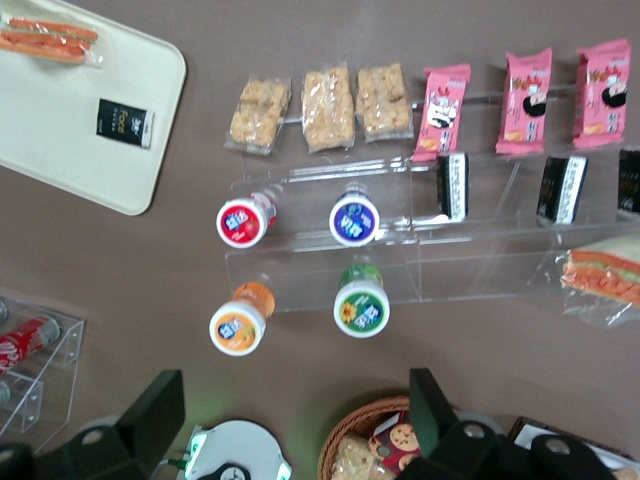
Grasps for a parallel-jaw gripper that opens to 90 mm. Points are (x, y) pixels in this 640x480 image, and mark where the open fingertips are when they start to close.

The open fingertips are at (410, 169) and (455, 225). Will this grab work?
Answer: No

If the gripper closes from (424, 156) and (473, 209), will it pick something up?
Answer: Yes

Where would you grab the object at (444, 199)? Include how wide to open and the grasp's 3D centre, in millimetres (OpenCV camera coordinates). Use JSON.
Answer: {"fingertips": [[429, 186], [471, 183]], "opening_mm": 49, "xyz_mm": [150, -66, 458]}

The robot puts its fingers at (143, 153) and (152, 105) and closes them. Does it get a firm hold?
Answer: Yes

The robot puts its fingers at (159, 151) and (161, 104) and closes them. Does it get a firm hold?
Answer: No

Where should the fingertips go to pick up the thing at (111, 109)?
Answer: [[125, 148], [132, 99]]

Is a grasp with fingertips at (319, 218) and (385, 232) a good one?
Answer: Yes

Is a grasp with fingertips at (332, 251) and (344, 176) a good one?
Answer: No

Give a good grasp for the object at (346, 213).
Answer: [[322, 216], [386, 217]]

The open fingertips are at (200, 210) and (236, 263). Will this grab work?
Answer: No

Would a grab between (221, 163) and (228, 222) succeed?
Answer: No

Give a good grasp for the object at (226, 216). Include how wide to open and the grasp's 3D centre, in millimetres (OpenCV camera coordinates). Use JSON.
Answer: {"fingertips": [[229, 191], [265, 246]], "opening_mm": 77, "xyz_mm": [-91, -26, 459]}

